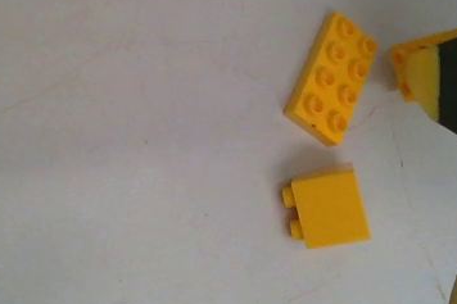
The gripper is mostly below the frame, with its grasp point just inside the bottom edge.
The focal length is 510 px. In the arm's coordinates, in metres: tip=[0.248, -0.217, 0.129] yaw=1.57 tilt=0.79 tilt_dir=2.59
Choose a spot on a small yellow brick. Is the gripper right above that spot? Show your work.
Small yellow brick: pixel (330, 208)
Spot straight below the gripper: (57, 250)
Gap right in the image ≈ 0.117 m
Gap up in the image ≈ 0.015 m
Image right, in the arm's axes = (cos(yaw), sin(yaw)) = (cos(1.57), sin(1.57)) = (0.001, 1.000)
Image up, in the arm's axes = (-sin(yaw), cos(yaw)) = (-1.000, 0.001)
Move = gap right * image right + gap up * image up = 0.117 * (0.001, 1.000) + 0.015 * (-1.000, 0.001) = (-0.015, 0.117) m
Goal = tip + move = (0.248, -0.217) + (-0.015, 0.117) = (0.233, -0.100) m
Distance to move = sqrt((-0.015)^2 + 0.117^2) = 0.118 m
Lined up (within 0.02 m)? 0.118 >= 0.02, so no
